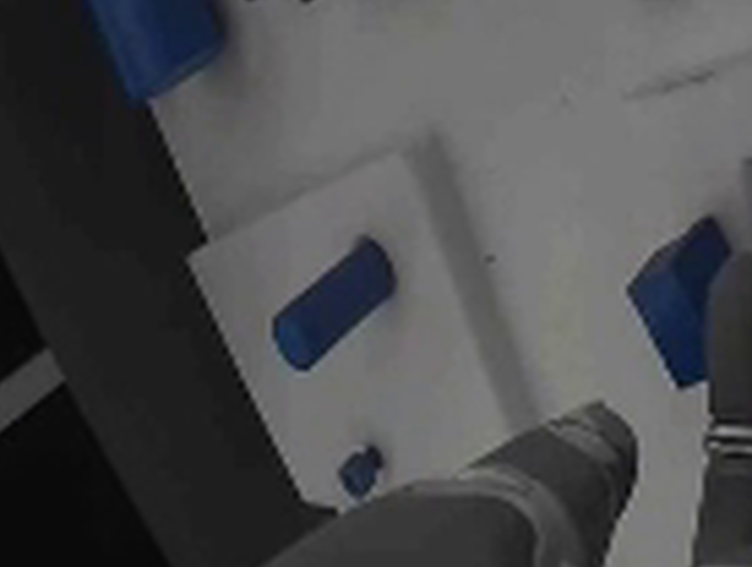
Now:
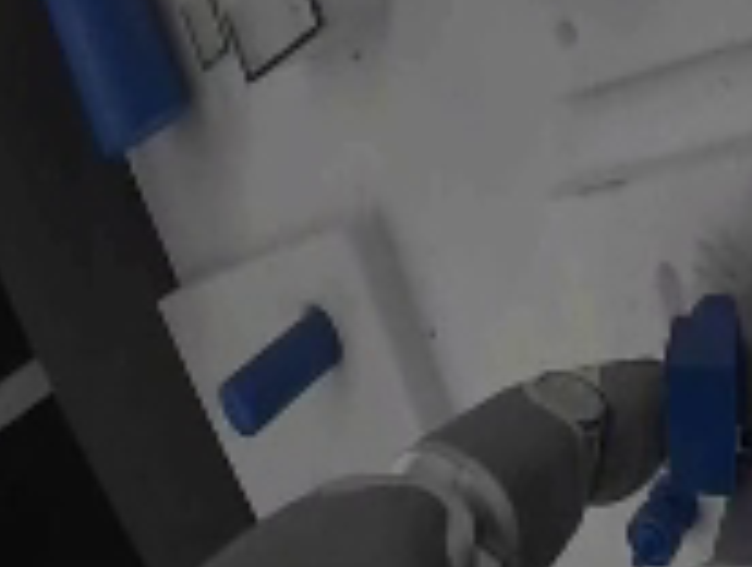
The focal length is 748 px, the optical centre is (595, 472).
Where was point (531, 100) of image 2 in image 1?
[606, 4]
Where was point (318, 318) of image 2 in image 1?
[370, 250]
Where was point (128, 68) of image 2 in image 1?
[162, 6]
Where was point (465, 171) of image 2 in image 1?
[533, 83]
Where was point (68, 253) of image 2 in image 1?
[86, 224]
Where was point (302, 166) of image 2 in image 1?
[352, 95]
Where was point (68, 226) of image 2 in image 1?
[86, 195]
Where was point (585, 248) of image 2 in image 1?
[667, 146]
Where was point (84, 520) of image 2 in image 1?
[95, 514]
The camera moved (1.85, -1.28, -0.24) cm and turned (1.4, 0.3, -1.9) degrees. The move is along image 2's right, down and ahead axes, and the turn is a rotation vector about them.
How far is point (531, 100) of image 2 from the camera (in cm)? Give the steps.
Match in image 1: (606, 4)
Lens distortion: too large to triangulate
Depth by eye ≈ 15.6 cm
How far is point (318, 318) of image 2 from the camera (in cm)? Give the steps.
Match in image 1: (370, 250)
Lens distortion: too large to triangulate
Depth by eye ≈ 21.4 cm
